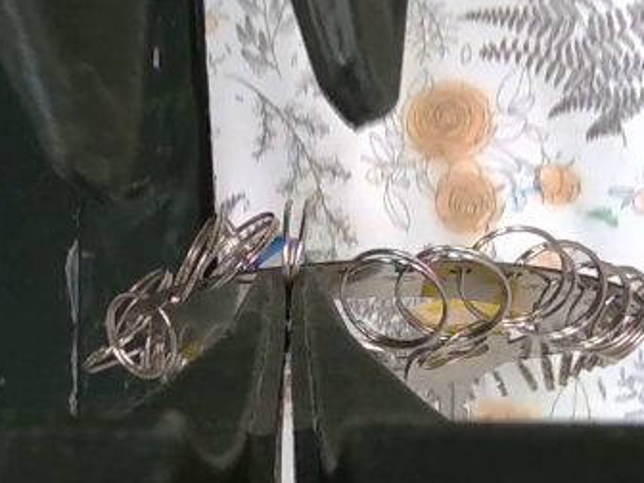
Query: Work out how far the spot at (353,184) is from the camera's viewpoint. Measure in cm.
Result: 34.6
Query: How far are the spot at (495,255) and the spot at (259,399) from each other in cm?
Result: 25.0
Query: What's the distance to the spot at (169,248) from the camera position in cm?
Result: 35.6
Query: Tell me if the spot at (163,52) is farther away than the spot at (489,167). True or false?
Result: True
